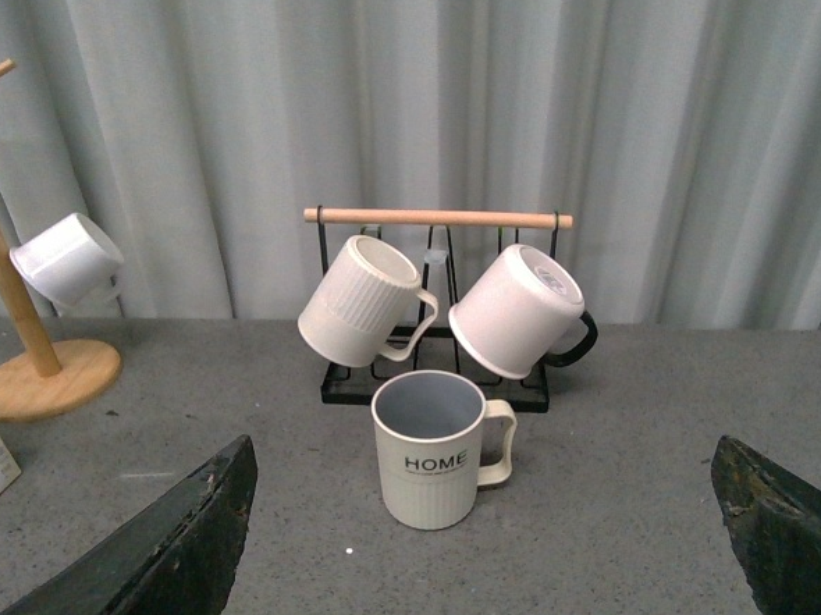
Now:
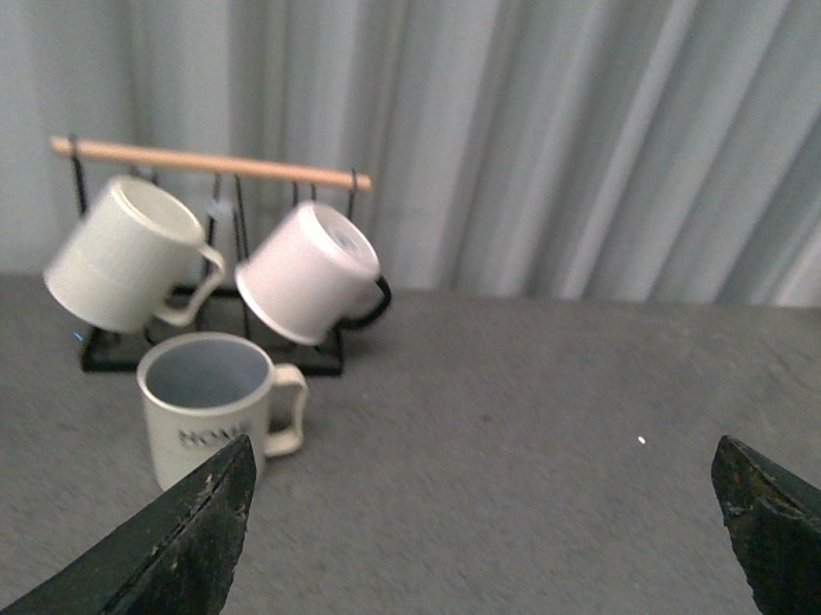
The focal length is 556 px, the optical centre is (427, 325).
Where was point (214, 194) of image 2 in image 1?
[429, 243]
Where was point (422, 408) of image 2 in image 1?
[632, 447]
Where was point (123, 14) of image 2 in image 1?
[354, 99]
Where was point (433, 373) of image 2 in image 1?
[643, 411]
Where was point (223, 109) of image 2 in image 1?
[434, 167]
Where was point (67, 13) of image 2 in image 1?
[314, 107]
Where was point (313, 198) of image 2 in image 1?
[517, 240]
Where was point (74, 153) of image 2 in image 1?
[320, 220]
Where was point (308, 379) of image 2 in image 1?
[517, 414]
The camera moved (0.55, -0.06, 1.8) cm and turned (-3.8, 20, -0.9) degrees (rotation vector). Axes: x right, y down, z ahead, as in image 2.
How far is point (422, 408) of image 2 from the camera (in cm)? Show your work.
In image 1: (632, 447)
Lens distortion: small
Without the rotation = (632, 447) rotated by (3.8, -20, 0.9) degrees = (427, 404)
Parallax in x = 427 − 422 = 5 px, too small to triangulate
Estimated depth ≈ 52.5 cm
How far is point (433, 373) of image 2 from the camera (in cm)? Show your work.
In image 1: (643, 411)
Lens distortion: small
Without the rotation = (643, 411) rotated by (3.8, -20, 0.9) degrees = (437, 370)
Parallax in x = 437 − 433 = 4 px, too small to triangulate
Estimated depth ≈ 57.3 cm
